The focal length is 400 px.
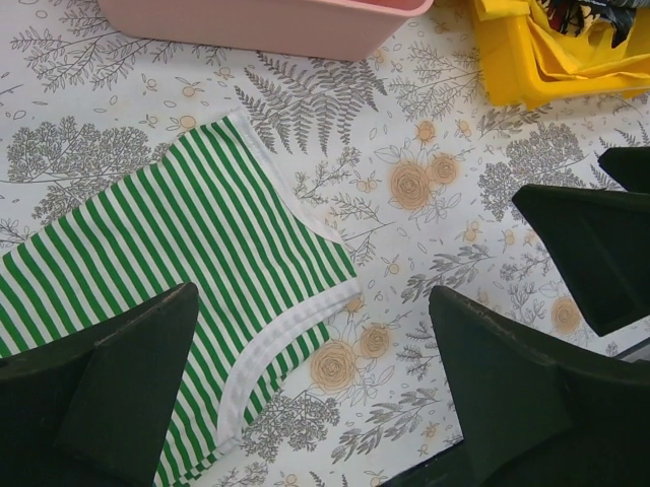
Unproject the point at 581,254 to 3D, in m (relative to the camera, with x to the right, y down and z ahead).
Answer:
(0.125, 0.003, 0.187)

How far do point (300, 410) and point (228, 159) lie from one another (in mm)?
201

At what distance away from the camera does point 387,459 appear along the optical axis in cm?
33.4

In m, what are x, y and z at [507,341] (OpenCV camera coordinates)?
(0.044, 0.022, 0.091)

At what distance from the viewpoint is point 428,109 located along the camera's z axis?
374 millimetres

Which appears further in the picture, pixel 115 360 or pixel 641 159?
pixel 641 159

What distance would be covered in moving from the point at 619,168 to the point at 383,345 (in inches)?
8.26

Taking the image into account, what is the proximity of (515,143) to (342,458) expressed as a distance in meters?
0.34

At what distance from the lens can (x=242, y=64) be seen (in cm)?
31.9

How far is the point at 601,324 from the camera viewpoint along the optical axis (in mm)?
181

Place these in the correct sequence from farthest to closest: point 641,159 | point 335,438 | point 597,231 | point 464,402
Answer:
point 335,438 > point 641,159 > point 597,231 > point 464,402

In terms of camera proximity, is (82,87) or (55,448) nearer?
(55,448)

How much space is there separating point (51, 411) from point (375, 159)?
0.32 metres

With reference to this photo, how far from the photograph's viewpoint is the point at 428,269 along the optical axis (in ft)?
1.18

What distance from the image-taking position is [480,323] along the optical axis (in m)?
0.10

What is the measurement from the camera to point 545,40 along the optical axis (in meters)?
0.36

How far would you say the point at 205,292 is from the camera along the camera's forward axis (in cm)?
28.6

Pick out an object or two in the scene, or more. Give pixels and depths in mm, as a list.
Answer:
- striped shorts (184, 245): 285 mm
